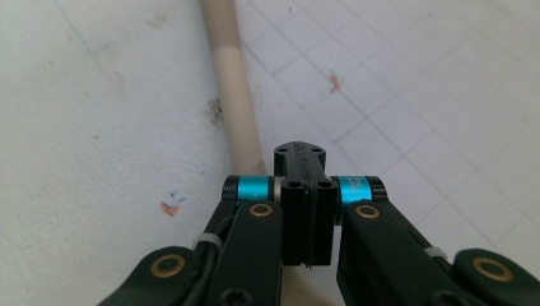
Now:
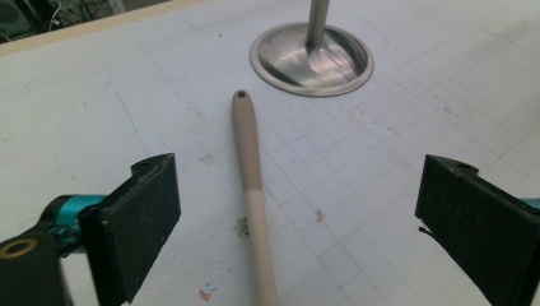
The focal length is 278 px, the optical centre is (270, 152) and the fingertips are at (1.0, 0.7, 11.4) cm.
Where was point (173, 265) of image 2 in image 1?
[122, 173]
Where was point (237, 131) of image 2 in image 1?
out of view
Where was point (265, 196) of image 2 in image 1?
[249, 63]
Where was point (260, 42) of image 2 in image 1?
out of view
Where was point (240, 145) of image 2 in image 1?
out of view
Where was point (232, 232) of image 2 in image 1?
[203, 119]
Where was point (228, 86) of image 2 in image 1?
out of view
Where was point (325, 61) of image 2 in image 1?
out of view
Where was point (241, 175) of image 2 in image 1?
[208, 34]
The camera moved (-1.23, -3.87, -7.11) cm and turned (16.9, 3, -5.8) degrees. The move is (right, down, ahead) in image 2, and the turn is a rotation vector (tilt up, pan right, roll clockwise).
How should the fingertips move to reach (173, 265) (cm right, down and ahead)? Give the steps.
In image 1: (122, 173)
Lens distortion: small
Corrected for the turn = (122, 173) rotated by (-16.9, -3, 5.8) degrees = (87, 244)
Parallax in x = 87 - 173 = -86 px
Pixels from centre = 87 - 270 = -183 px
Depth = (focal length * move right - pixels from centre * move ahead) / parallax = (278 * (-1.23) - (-183) * (-7.11)) / (-86) = (-341.94 - 1301.13) / (-86) = -1643.07 / (-86) = 19.1 cm
Right of the camera = (x - centre x) * depth / focal length = (173 - 270) * 19.1 / 278 = -6.7 cm
Down from the camera = (y - centre y) * depth / focal length = (265 - 152) * 19.1 / 278 = 7.8 cm
From the fingertips = (right, down, depth) - fingertips = (-6.7, 7.8, 19.1) - (1.0, 0.7, 11.4) = (-7.7, 7.1, 7.7) cm
Between the fingers? no
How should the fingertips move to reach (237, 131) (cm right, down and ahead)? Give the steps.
In image 1: out of view, so can't triangulate
Estimated depth ≈ 24.8 cm
Right of the camera = (x - centre x) * depth / focal length = (237 - 270) * 24.8 / 278 = -2.9 cm
Down from the camera = (y - centre y) * depth / focal length = (131 - 152) * 24.8 / 278 = -1.9 cm
From the fingertips = (right, down, depth) - fingertips = (-2.9, -1.9, 24.8) - (1.0, 0.7, 11.4) = (-3.9, -2.6, 13.4) cm
Between the fingers? no
